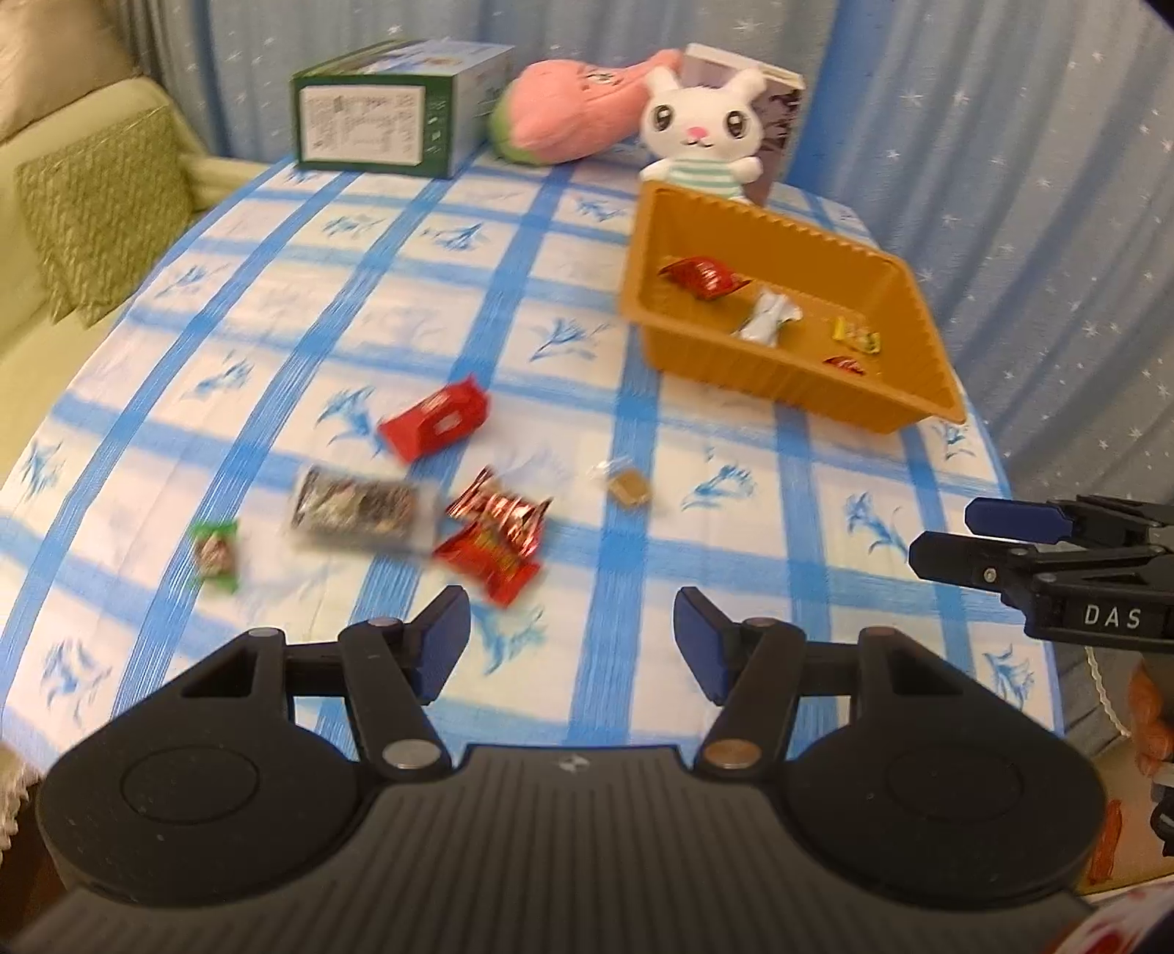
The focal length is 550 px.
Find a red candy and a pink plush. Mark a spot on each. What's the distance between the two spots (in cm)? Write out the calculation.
Red candy: pixel (475, 551), depth ≈ 27.1 cm
Pink plush: pixel (564, 111), depth ≈ 51.4 cm
Gap across the image ≈ 43.5 cm
Depth gap = 51.4 − 27.1 = 24.3 cm
Distance = √(gap across the image² + depth gap²) = √(43.5² + 24.3²) = 49.8 cm
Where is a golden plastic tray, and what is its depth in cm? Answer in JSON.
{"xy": [833, 276], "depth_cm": 46.5}
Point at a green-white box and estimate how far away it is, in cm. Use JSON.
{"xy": [409, 107], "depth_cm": 47.4}
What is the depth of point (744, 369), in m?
0.366
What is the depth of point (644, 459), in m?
0.346
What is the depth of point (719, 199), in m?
0.445
